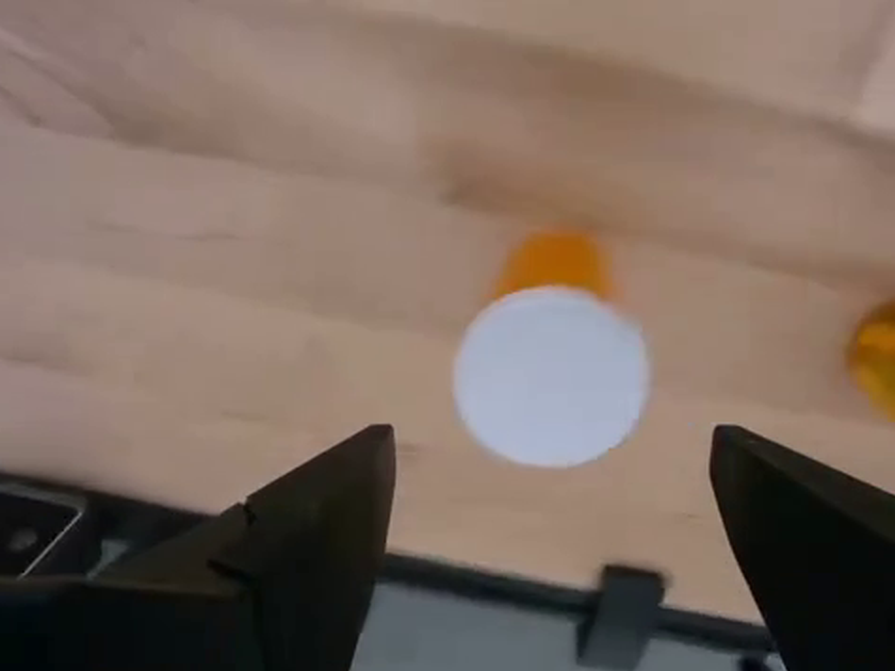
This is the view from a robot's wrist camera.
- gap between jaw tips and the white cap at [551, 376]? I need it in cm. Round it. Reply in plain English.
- Straight-line range from the fingertips to the white cap at [551, 376]: 3 centimeters.
